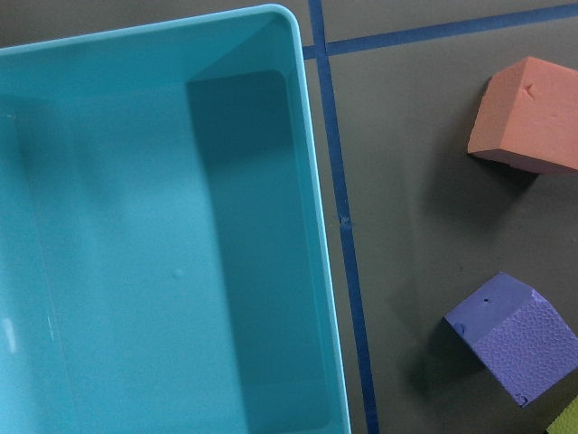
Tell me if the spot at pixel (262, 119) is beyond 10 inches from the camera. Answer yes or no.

yes

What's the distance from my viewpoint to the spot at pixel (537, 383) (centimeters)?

Somewhere near 29.7 centimeters.

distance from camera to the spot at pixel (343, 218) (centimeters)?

I'd say 34.3 centimeters.

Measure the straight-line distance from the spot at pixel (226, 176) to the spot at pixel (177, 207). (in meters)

Approximately 0.048 meters.

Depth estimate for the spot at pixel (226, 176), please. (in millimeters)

Looks like 340 millimeters.

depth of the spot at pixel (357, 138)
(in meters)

Estimated at 0.335 meters.

